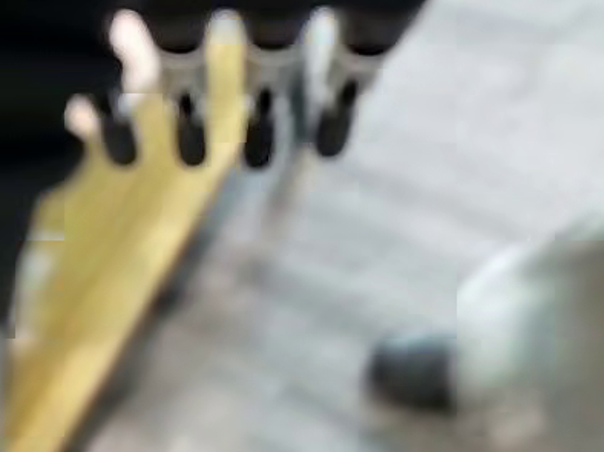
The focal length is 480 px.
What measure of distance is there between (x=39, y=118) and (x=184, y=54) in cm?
8.3

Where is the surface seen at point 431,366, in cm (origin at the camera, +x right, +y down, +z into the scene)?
(11.4, 12.5, 44.4)

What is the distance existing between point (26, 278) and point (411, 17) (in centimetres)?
39.5

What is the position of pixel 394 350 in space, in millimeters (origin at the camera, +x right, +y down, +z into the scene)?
(84, 114, 453)

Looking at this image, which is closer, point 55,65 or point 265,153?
point 55,65

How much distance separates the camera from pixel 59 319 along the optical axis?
0.374m

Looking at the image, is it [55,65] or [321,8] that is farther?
[321,8]

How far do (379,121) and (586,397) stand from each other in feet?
1.461

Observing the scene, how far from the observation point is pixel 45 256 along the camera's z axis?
39.5 cm

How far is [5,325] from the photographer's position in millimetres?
72

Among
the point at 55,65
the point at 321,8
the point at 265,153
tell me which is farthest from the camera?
the point at 265,153

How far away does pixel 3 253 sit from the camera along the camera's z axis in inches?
2.50

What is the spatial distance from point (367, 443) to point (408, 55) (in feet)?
1.374

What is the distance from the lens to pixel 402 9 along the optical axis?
97 millimetres

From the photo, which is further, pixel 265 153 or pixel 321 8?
pixel 265 153

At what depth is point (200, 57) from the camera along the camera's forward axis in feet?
0.455

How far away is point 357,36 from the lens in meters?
0.112

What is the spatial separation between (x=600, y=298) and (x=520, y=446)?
0.355 meters

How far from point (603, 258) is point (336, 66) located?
0.276 ft

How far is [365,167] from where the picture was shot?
1.751ft

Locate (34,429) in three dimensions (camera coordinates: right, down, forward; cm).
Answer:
(-20.7, 15.9, 34.9)

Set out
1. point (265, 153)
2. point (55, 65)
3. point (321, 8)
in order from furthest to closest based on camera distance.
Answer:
point (265, 153), point (321, 8), point (55, 65)

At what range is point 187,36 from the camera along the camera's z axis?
120mm
